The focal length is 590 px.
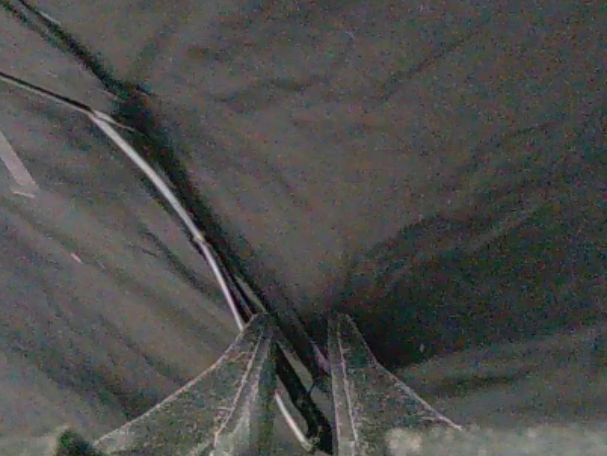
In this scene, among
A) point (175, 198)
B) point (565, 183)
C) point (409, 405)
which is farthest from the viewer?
point (175, 198)

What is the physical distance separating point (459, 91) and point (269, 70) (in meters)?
0.05

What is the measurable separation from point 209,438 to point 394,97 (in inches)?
3.55

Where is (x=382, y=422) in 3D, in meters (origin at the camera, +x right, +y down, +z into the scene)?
(0.011, 0.027, 0.080)

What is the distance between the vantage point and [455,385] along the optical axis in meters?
0.14

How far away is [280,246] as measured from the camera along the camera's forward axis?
157mm

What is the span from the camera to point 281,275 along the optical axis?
0.16m

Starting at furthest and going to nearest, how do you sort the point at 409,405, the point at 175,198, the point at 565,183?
the point at 175,198, the point at 565,183, the point at 409,405

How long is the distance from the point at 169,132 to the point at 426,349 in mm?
93

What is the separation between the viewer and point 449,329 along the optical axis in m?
0.14

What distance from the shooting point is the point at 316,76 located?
144mm

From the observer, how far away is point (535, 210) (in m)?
0.13

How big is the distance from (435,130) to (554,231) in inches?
1.36

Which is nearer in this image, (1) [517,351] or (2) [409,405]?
(2) [409,405]

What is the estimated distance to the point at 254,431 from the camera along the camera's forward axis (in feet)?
0.32

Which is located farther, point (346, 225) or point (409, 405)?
point (346, 225)

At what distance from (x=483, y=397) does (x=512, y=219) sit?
0.142 ft

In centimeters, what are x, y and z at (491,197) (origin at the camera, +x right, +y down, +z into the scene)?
(4.2, -0.7, 13.0)

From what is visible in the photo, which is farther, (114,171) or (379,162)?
(114,171)

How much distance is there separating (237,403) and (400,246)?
0.211ft

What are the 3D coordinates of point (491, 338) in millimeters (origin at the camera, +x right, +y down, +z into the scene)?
(44, 26, 136)

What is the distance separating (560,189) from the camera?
12.6cm

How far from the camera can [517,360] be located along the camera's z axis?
0.438 feet
